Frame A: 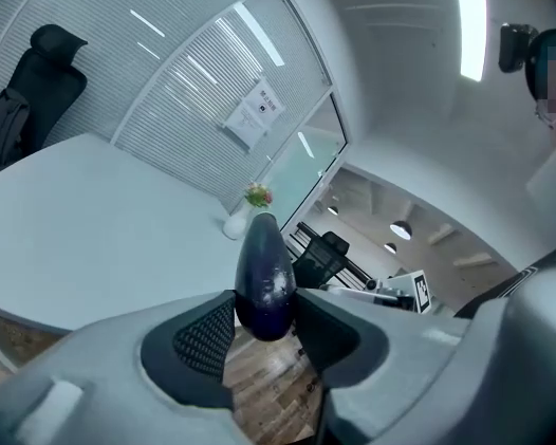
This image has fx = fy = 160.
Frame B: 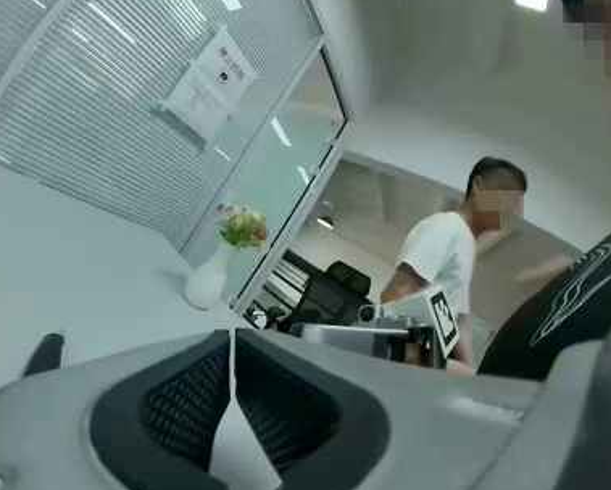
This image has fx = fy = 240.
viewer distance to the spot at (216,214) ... 1.37 meters
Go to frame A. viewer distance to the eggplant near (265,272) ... 0.10 meters
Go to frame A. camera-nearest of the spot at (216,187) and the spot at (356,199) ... the spot at (216,187)
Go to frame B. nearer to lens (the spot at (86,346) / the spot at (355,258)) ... the spot at (86,346)
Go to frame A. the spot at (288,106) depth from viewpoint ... 1.23 meters
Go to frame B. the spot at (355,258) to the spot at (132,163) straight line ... 5.83 meters
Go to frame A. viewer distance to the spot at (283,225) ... 2.28 meters
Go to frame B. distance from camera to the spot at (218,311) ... 0.70 meters
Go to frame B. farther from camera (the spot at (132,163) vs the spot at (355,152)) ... the spot at (355,152)
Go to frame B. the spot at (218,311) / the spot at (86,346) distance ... 0.45 meters
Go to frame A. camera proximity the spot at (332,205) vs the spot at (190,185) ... the spot at (190,185)
